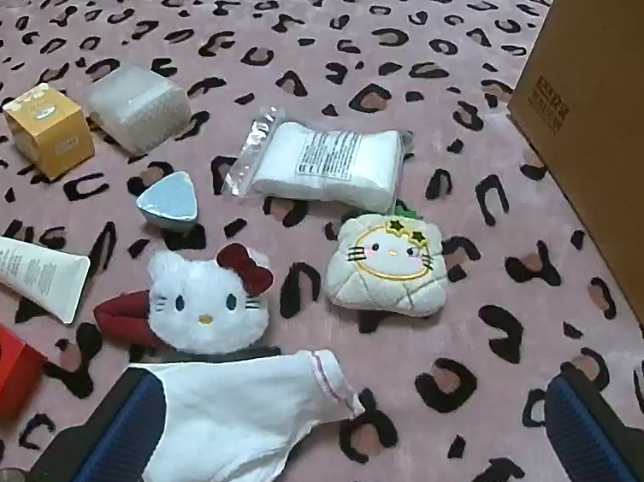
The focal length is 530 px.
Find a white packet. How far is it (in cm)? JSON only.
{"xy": [328, 166], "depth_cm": 34.6}
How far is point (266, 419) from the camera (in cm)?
24.8
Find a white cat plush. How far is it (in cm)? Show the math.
Pixel: (209, 301)
Opposite edges: (183, 258), (183, 351)
Apparent size = 351 - 258 = 93 px
True size ~ 5.2 cm
Distance = focal length * true size / apparent size = 530 * 5.2 / 93 = 29.6 cm
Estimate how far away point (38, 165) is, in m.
0.368
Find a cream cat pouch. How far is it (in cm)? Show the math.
Pixel: (388, 277)
Opposite edges: (332, 255), (447, 269)
Apparent size = sqrt((447 - 332)**2 + (269 - 255)**2) = 116 px
True size ~ 7.1 cm
Distance = focal length * true size / apparent size = 530 * 7.1 / 116 = 32.4 cm
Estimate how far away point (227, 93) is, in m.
0.439
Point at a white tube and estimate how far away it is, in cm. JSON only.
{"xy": [29, 273], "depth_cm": 30.1}
